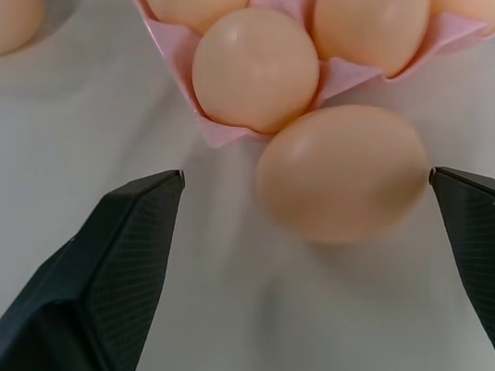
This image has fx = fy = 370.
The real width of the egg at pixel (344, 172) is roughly 46 mm.
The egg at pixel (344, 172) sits 92 mm from the camera.
